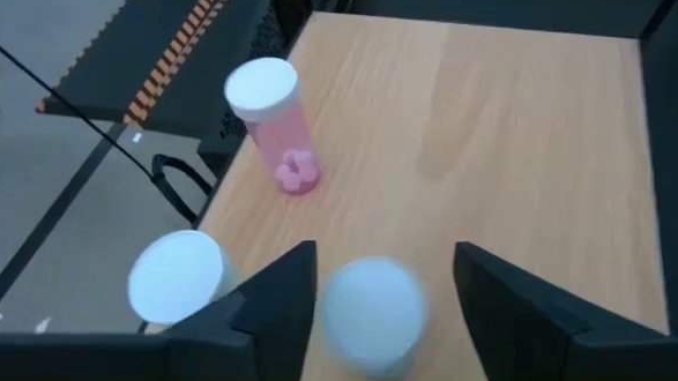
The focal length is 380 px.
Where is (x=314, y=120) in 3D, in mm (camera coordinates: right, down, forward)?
(-13, -37, 203)

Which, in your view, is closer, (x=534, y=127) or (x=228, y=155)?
(x=534, y=127)

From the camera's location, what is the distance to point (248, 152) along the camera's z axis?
0.192 meters

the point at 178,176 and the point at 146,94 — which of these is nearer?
the point at 178,176

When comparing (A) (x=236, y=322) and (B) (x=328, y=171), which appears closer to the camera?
(A) (x=236, y=322)

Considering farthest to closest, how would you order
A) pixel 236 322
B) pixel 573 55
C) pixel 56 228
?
pixel 56 228, pixel 573 55, pixel 236 322

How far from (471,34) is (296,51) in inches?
4.25

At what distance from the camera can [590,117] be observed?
0.183 m

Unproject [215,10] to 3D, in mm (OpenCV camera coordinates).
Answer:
(-588, -856, 1813)

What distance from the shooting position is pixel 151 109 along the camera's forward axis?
4.975ft

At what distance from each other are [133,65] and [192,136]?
1.862ft

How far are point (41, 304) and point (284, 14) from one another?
1270 millimetres

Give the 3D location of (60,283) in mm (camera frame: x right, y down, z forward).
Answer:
(-870, 291, 1179)

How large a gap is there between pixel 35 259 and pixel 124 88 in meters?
0.758

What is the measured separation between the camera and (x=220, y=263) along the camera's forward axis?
0.332 ft

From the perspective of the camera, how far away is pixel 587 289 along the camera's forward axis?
0.454 ft

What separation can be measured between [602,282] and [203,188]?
1.185m

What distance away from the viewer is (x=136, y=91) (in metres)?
1.581

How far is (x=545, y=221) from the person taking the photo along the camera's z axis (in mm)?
156

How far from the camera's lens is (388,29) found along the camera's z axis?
0.237 metres

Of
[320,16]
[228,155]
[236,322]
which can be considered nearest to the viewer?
[236,322]

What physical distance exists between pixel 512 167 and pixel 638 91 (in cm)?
8.5

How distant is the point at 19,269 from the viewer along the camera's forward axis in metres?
1.228
